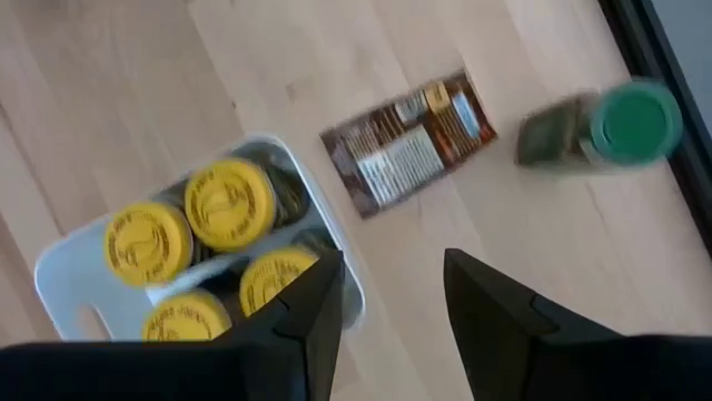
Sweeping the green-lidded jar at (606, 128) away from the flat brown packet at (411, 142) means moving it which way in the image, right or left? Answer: Right.
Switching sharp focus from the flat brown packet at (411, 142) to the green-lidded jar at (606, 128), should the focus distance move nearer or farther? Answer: Nearer.
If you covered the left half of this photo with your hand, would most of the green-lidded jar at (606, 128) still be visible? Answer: Yes.
